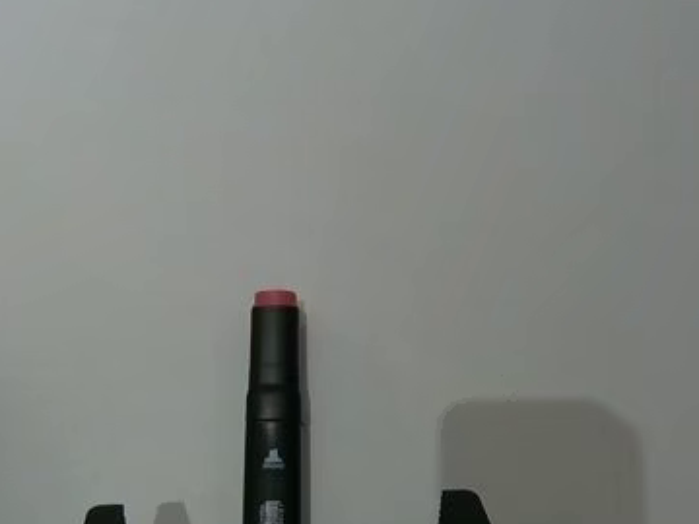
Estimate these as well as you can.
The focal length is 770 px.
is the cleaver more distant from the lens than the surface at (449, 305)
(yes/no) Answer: No cleaver visible
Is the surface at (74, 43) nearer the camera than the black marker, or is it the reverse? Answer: The black marker
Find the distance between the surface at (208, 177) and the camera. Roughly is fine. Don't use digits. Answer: Twenty-four centimetres
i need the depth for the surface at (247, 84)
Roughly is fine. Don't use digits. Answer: Twenty-five centimetres
